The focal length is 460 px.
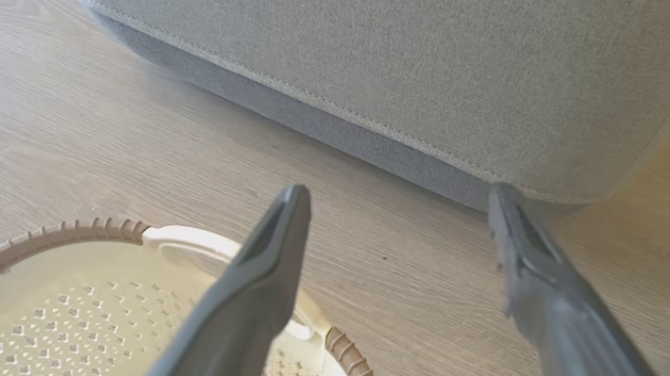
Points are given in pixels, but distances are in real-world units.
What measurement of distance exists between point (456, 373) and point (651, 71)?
27.7 cm

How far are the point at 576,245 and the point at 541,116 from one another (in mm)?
245

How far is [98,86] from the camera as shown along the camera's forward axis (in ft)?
1.81

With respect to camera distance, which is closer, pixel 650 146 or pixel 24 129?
pixel 650 146

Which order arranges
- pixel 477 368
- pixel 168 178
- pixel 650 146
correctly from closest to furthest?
pixel 650 146, pixel 477 368, pixel 168 178

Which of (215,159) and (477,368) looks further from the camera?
(215,159)

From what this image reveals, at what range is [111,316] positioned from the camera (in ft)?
1.03

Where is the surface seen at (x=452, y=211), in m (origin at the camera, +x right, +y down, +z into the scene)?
(0.124, 0.025, 0.485)

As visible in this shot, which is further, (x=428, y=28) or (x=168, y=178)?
(x=168, y=178)

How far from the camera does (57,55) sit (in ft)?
1.89

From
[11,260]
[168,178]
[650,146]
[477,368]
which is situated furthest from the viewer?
[168,178]

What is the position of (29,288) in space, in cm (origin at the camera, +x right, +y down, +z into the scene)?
(-16.0, 5.3, 27.5)

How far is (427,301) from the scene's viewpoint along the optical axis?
0.42m

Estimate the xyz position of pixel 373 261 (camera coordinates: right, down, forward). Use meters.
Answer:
(0.036, 0.068, 0.442)

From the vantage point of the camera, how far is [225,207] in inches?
18.37

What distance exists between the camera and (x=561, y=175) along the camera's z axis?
13.01 inches

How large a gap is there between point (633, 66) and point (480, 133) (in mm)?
113

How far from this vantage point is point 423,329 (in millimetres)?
407

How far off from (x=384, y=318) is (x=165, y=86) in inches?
14.35

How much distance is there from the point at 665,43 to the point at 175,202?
0.42m

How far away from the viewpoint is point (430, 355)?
0.39 m

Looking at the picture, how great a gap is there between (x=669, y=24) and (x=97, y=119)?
52.6 centimetres

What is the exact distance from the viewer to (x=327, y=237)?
456 millimetres
